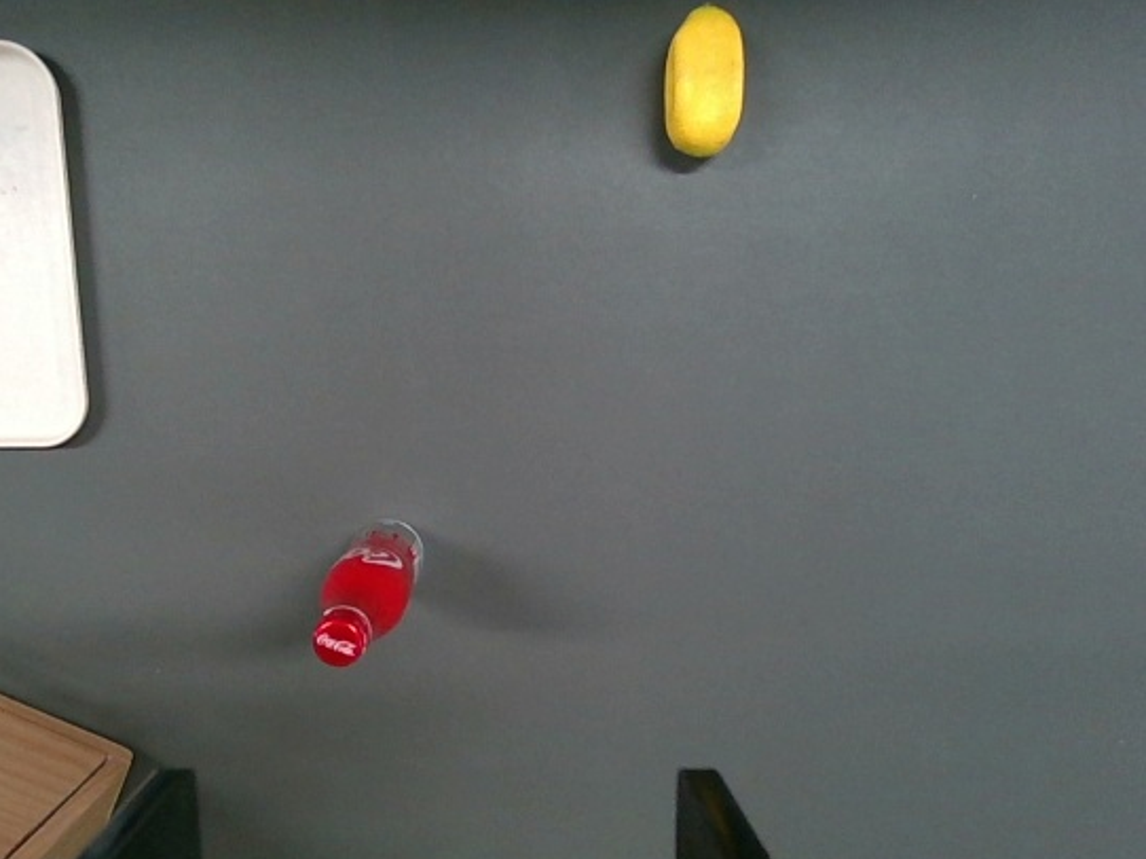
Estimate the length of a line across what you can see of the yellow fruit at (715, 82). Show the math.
Physical span: about 5.1 cm
Edges: (662, 82), (745, 82)
Apparent span = 745 - 662 = 83 px
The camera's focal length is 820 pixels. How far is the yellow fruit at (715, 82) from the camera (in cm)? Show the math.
Depth = focal length * physical span / apparent span = 820 * 5.1 / 83 = 50.4 cm
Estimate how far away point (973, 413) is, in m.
0.59
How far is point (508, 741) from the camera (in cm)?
63.7
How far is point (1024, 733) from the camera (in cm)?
63.6
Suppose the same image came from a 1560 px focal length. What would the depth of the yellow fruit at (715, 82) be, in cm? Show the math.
Depth = focal length * physical span / apparent span = 1560 * 5.1 / 83 = 95.9 cm
